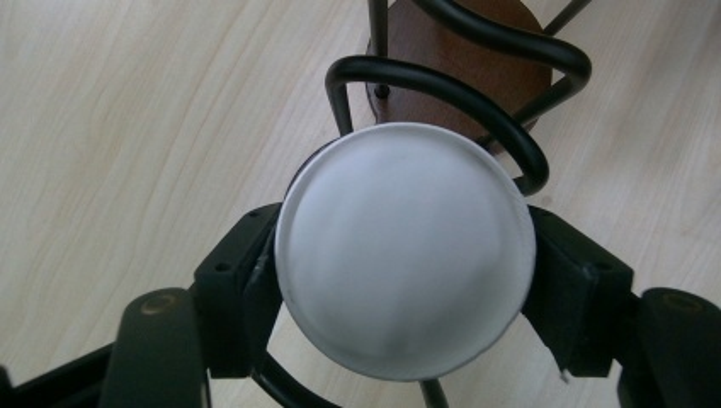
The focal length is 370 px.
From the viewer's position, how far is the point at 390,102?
0.688ft

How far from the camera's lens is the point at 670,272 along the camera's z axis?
21.5cm

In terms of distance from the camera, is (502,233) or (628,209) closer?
(502,233)

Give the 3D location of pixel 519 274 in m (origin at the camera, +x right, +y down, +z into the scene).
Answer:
(0.033, 0.015, 0.078)

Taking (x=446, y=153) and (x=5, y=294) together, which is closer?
(x=446, y=153)

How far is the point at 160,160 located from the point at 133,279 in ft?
0.242

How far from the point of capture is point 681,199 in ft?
0.709

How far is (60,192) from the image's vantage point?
8.80 inches

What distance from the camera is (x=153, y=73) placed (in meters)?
0.225

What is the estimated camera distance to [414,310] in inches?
3.07

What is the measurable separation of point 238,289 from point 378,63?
0.209 feet

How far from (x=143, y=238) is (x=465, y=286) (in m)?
0.210

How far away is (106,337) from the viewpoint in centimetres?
22.0

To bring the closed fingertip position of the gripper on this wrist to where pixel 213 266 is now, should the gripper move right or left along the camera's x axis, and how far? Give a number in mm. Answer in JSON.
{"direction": "left", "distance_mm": 38}

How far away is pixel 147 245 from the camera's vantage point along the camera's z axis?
0.727 feet

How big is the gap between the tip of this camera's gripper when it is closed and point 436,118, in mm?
116

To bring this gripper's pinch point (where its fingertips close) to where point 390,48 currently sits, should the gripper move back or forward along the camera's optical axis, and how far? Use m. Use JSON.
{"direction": "forward", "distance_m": 0.097}

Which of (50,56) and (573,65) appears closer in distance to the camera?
(573,65)

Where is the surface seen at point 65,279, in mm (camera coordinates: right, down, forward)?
(-179, 46, 222)

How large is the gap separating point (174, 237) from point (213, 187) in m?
0.038

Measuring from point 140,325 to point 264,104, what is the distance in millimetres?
183

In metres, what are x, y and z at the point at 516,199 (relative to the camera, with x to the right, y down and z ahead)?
(0.033, -0.001, 0.079)

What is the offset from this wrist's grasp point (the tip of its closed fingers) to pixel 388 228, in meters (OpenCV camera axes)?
(-0.004, -0.002, -0.034)

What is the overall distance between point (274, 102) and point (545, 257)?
7.28 inches

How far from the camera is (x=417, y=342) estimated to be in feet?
0.253
